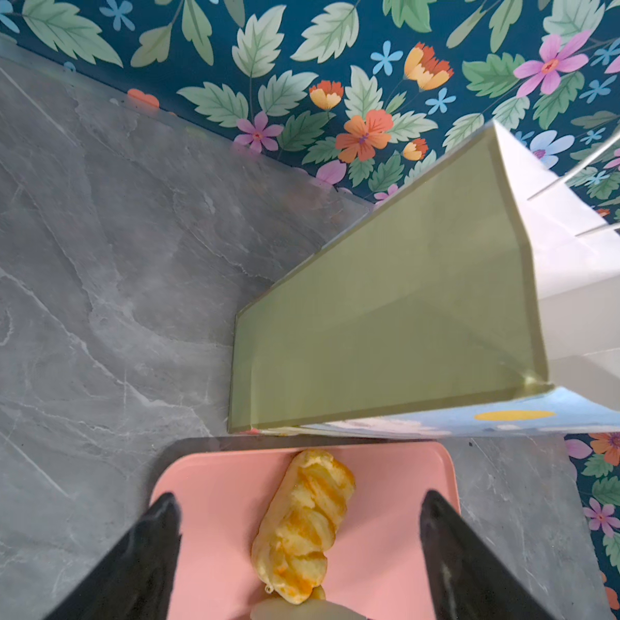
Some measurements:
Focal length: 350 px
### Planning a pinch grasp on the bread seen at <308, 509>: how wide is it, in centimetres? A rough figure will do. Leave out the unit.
6

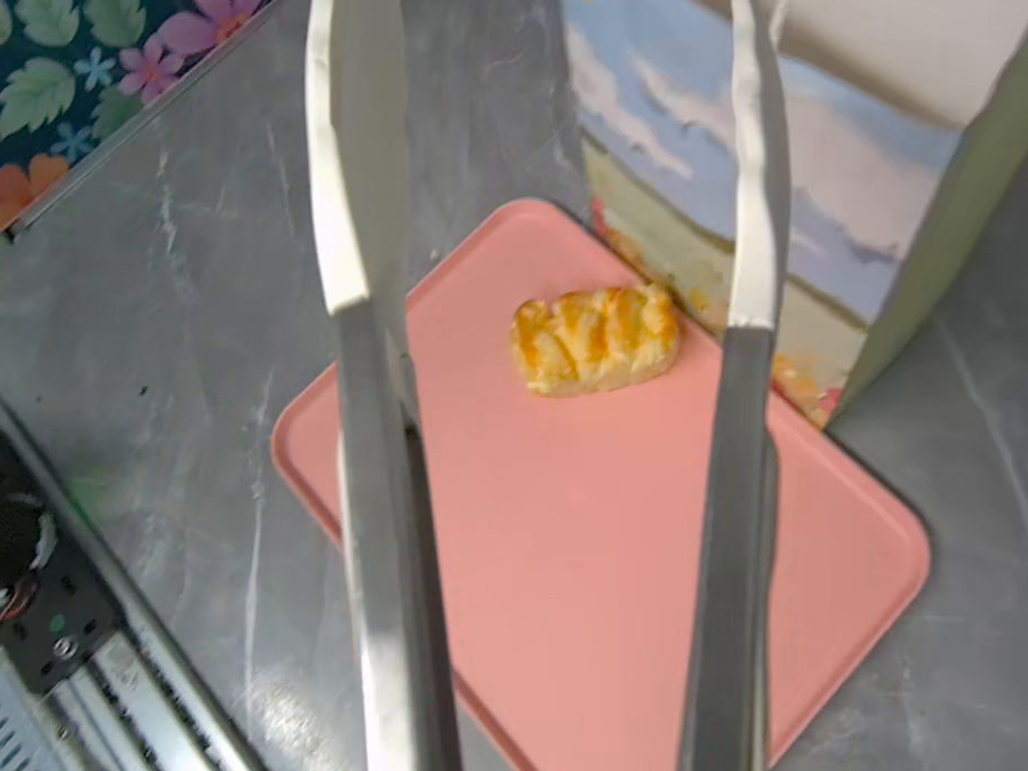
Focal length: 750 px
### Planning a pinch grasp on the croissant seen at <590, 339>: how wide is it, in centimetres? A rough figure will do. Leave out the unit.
6

